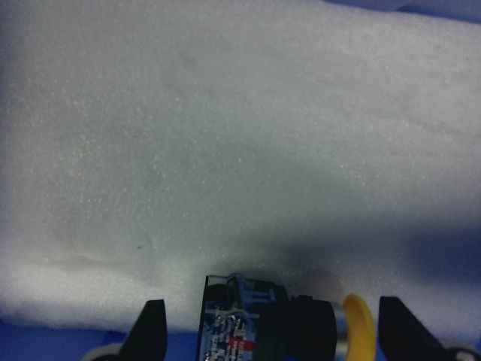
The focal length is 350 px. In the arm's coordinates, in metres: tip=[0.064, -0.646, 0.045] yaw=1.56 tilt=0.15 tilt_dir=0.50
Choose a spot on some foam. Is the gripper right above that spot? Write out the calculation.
Foam: pixel (291, 143)
Spot straight below the gripper: (269, 306)
Error right in the image: about 0.013 m
Error up in the image: about 0.072 m
Image right, in the arm's axes = (cos(yaw), sin(yaw)) = (cos(1.56), sin(1.56)) = (0.011, 1.000)
Image up, in the arm's axes = (-sin(yaw), cos(yaw)) = (-1.000, 0.011)
Move = error right * image right + error up * image up = 0.013 * (0.011, 1.000) + 0.072 * (-1.000, 0.011) = (-0.072, 0.014) m
New position = tip + move = (0.064, -0.646) + (-0.072, 0.014) = (-0.008, -0.632) m
Length of the move = sqrt((-0.072)^2 + 0.014^2) = 0.073 m
Lined up (within 0.02 m)? 0.073 >= 0.02, so no
